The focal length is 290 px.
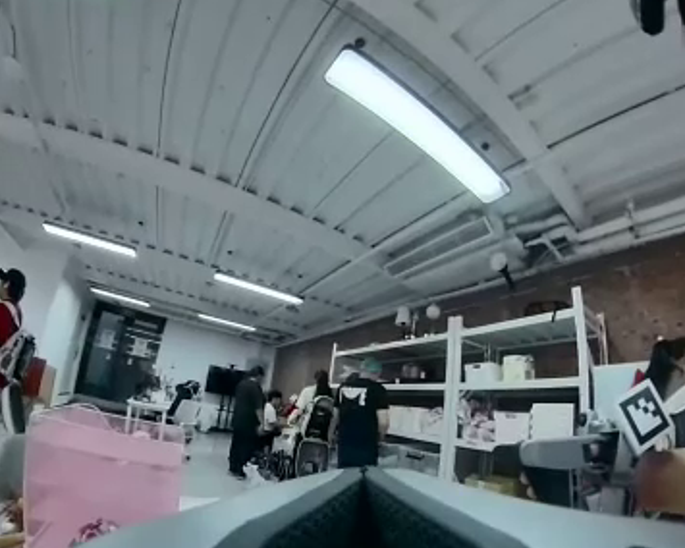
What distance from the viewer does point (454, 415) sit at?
198.4 centimetres

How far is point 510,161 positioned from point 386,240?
1511 mm

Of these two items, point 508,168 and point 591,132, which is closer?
point 591,132

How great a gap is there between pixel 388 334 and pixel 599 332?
2769 mm

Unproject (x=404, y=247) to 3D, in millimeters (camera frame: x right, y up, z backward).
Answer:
(687, 304, -3264)

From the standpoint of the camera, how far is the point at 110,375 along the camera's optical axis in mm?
5079

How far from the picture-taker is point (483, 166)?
62.84 inches

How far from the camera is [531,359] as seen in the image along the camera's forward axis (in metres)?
1.752

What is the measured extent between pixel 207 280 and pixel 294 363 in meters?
2.660

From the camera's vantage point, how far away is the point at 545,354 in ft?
7.131

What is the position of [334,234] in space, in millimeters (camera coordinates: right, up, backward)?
(-83, 425, -3153)

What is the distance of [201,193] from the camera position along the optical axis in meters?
2.570

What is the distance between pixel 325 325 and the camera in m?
5.619

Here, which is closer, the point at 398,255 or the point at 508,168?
the point at 508,168

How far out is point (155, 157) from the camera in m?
2.386

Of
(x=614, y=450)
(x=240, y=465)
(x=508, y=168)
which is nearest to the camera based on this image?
(x=614, y=450)

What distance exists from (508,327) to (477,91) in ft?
5.174

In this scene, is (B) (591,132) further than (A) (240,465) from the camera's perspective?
No

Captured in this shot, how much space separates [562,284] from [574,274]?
0.456 ft

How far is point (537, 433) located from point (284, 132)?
106.77 inches

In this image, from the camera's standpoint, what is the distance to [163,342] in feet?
17.943

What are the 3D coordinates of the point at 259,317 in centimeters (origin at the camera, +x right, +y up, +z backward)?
(-174.3, -87.2, -596.7)

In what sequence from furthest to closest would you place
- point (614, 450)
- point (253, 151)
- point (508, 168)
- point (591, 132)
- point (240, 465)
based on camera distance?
1. point (240, 465)
2. point (253, 151)
3. point (508, 168)
4. point (591, 132)
5. point (614, 450)
